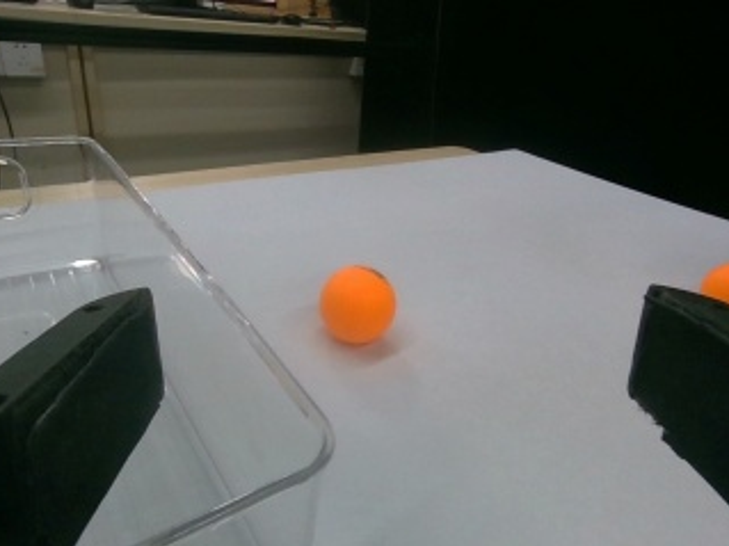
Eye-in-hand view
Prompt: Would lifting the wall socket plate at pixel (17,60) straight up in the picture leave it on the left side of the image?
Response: yes

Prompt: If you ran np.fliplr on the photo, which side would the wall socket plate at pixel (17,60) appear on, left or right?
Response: right

